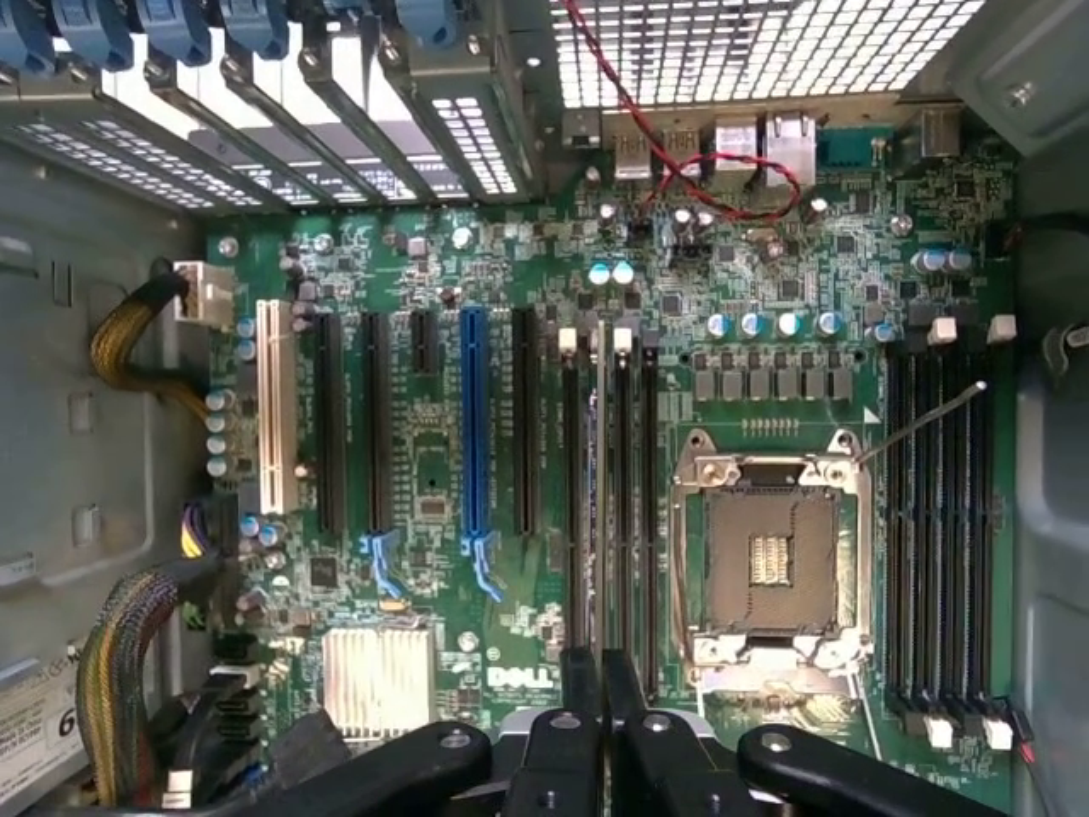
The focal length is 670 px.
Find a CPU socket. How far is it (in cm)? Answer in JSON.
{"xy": [769, 552], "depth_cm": 26.3}
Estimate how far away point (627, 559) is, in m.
0.266
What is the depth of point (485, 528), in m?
0.270
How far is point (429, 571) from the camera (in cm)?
27.9
